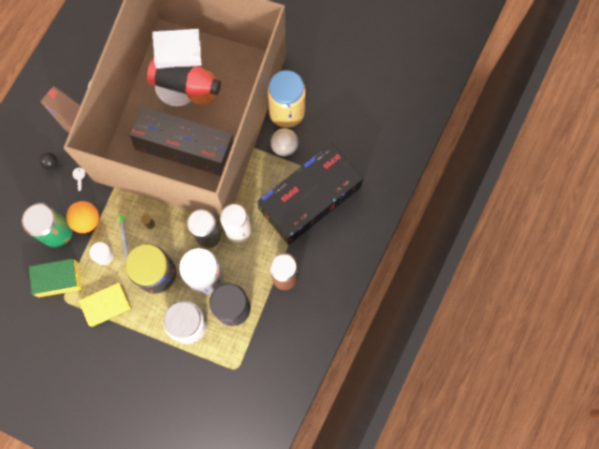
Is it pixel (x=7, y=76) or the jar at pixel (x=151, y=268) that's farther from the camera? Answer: Pixel (x=7, y=76)
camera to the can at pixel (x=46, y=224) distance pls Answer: Around 4.8 feet
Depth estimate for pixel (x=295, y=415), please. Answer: Around 5.0 feet
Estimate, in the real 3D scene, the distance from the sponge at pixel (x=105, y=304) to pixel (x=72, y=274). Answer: Around 0.3 feet
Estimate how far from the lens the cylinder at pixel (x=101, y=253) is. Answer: Around 5.1 feet
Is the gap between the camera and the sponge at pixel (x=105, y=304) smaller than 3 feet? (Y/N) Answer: N
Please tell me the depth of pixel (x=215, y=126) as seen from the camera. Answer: Around 5.4 feet
